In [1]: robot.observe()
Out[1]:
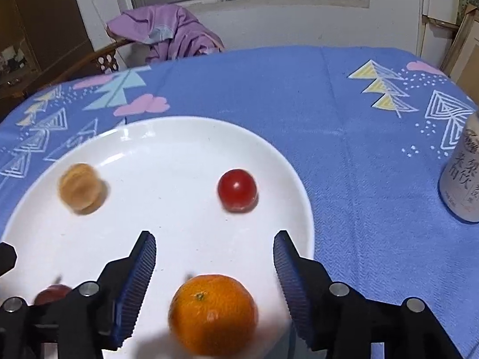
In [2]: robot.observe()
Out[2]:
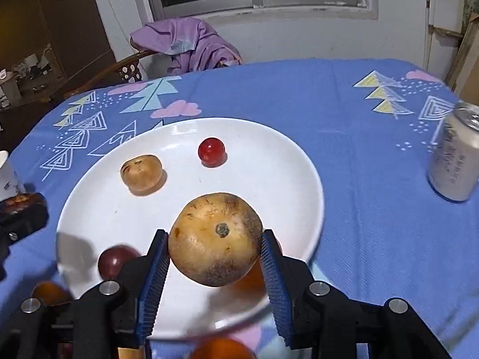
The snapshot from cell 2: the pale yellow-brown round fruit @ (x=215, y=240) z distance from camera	0.110m
